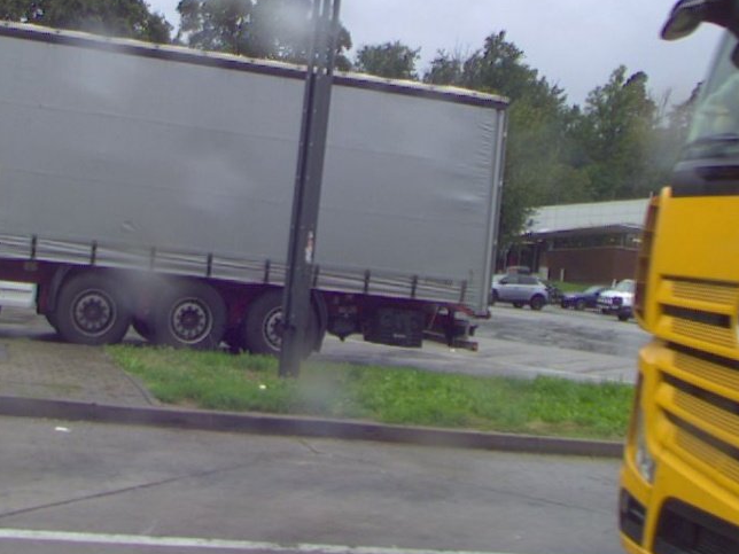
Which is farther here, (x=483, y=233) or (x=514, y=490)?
(x=483, y=233)

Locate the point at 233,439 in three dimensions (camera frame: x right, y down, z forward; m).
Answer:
(-1.14, 1.29, 9.22)

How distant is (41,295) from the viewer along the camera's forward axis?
15.4 m

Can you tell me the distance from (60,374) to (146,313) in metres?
4.91

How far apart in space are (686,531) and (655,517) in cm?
17

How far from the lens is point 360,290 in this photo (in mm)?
15707

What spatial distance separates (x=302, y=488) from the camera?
7.66 meters

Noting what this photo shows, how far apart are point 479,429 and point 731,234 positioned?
5572 millimetres

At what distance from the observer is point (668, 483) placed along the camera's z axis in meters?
5.47

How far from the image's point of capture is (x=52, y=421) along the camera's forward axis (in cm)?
889

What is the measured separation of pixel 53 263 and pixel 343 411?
600cm

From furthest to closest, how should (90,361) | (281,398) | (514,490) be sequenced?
1. (90,361)
2. (281,398)
3. (514,490)

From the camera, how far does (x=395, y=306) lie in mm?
16570

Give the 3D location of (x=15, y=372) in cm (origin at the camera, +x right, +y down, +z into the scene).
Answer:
(-328, 85, 1016)

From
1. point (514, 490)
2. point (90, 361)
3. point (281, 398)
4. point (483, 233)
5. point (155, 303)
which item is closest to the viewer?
point (514, 490)

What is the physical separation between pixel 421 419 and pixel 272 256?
17.6 ft

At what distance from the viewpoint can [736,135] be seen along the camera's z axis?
5692 millimetres

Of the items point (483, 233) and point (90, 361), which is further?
point (483, 233)

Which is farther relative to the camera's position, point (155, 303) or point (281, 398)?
point (155, 303)

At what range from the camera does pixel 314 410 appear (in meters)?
10.2

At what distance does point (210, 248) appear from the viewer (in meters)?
15.0

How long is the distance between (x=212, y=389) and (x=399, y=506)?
325 cm

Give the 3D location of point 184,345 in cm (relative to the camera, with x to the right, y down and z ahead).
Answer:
(-239, 85, 1427)
